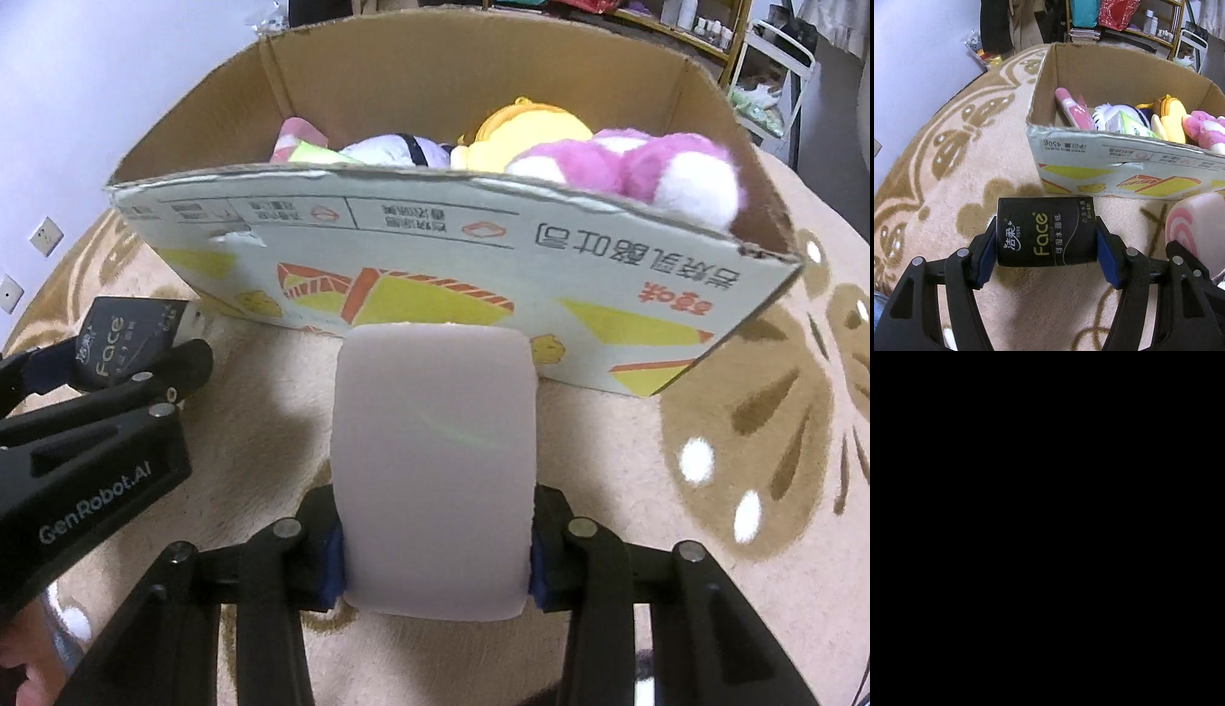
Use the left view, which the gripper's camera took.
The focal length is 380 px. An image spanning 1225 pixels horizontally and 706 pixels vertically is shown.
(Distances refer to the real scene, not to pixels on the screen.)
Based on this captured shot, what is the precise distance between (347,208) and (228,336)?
0.138m

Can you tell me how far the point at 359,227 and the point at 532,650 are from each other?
17.0cm

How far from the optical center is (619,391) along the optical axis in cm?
15.8

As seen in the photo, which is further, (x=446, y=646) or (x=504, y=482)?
(x=446, y=646)

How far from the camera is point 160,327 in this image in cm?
11.3

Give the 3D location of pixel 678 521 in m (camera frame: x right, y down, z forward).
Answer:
(0.112, 0.077, 0.135)

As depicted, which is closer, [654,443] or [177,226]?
[177,226]

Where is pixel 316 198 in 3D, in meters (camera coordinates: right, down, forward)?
(-0.030, -0.040, 0.087)

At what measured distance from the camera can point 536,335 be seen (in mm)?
131

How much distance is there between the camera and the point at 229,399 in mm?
173

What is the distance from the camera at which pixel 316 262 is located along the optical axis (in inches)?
4.67

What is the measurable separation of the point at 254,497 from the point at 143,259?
0.215m

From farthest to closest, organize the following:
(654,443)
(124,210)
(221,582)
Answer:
(654,443), (124,210), (221,582)

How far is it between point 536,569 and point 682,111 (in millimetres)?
205

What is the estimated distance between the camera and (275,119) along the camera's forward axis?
196 millimetres

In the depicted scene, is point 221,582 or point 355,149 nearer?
point 221,582

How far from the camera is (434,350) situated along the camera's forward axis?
0.077 m

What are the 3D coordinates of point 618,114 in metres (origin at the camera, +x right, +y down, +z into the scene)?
(0.100, -0.131, 0.158)

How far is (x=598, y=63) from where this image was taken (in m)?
0.136

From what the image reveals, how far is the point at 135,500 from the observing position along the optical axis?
0.061 meters

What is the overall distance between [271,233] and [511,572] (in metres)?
0.113

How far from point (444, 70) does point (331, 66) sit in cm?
6.8

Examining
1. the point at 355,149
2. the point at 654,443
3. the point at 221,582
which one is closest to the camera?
the point at 221,582
